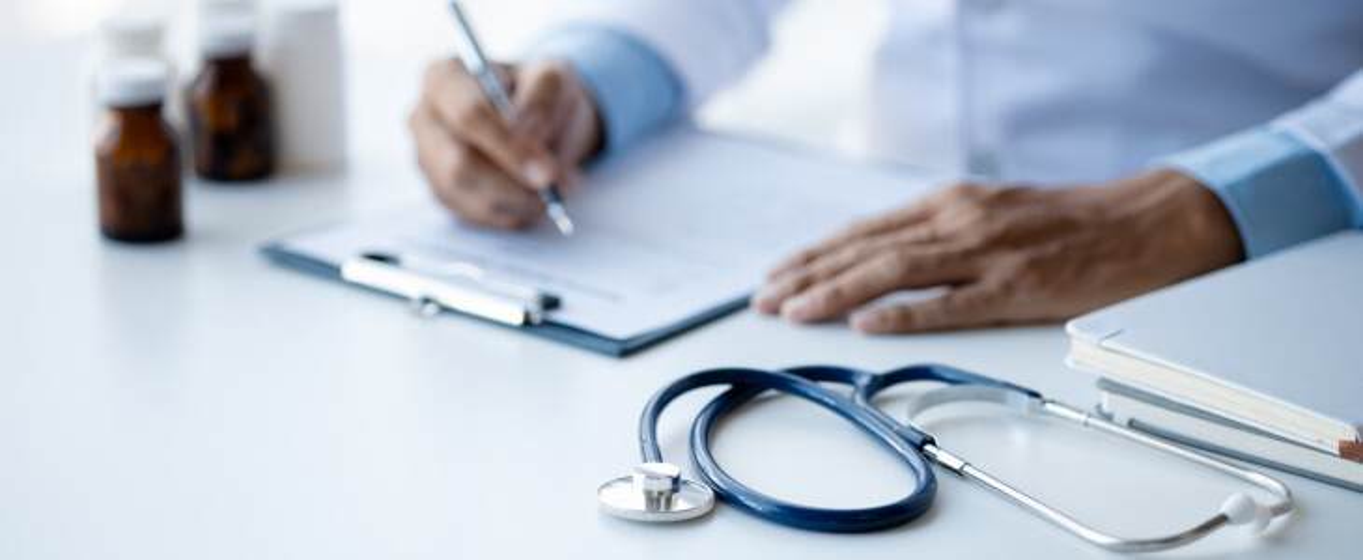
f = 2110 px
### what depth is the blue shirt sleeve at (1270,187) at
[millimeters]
Roughly 1213 millimeters.

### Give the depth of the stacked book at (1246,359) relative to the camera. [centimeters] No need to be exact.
The depth is 100 centimeters.

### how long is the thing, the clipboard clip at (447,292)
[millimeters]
I'd put the clipboard clip at (447,292) at 124 millimeters.

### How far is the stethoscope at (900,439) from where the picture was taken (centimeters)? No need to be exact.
The camera is 100 centimeters from the stethoscope at (900,439).

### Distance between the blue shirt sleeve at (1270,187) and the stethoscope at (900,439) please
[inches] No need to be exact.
It comes to 13 inches.

